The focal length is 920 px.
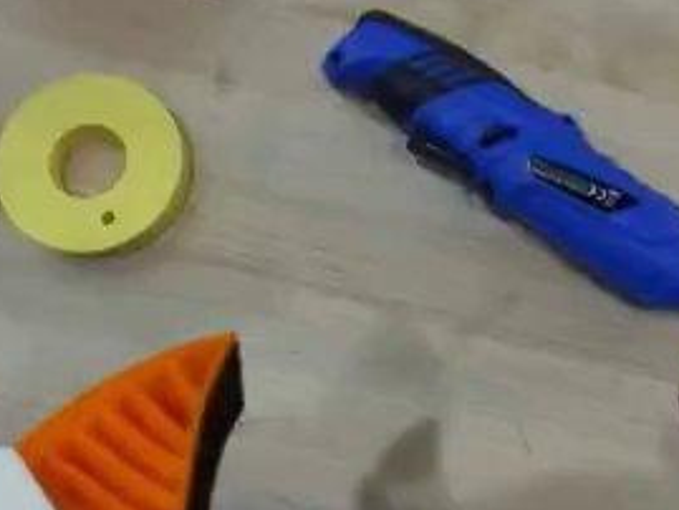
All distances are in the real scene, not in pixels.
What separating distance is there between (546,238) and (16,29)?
288 millimetres

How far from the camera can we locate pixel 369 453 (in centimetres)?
42.7

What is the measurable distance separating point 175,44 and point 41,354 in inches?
6.59

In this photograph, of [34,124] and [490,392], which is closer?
[490,392]

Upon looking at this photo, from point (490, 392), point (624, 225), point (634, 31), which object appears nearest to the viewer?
point (624, 225)

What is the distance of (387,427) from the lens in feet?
1.41

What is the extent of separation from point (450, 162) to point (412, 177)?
29 millimetres

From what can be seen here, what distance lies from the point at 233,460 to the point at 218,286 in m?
0.08

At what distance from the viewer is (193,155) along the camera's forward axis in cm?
46.9

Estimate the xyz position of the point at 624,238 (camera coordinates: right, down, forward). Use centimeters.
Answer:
(12.5, -0.7, 39.5)

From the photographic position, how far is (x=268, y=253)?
0.45 metres

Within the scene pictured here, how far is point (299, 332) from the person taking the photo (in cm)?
44.4

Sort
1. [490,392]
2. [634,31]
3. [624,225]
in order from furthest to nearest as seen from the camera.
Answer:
[634,31] > [490,392] > [624,225]

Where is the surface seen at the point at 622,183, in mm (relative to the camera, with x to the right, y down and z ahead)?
(126, -32, 402)

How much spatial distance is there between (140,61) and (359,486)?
0.782ft

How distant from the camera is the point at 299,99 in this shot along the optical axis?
0.47 m

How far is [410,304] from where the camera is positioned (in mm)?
441

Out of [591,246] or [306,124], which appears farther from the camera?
[306,124]

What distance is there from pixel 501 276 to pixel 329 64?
0.425 feet

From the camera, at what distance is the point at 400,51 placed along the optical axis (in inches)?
16.99

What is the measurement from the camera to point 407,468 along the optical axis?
0.42 meters

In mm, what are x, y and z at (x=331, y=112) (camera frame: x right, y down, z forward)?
(-3, -71, 467)

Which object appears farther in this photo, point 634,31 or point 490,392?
point 634,31
